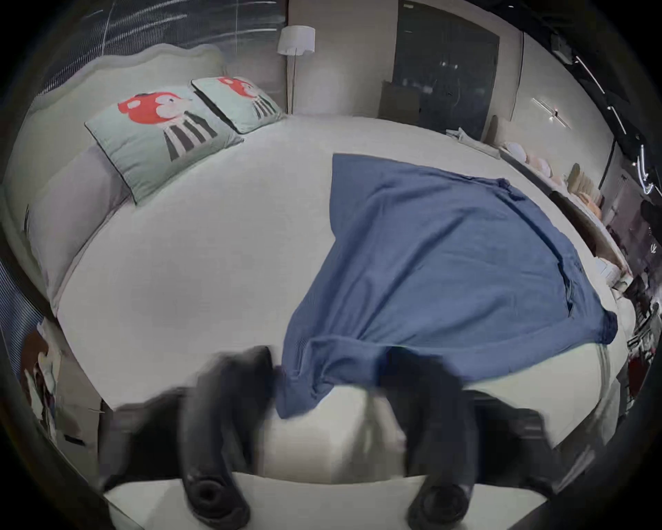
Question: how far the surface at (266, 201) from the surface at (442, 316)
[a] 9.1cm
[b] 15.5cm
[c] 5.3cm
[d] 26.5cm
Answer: [d]

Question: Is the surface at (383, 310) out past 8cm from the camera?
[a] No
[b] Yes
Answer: [b]

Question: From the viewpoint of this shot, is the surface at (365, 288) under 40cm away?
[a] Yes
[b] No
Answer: [a]

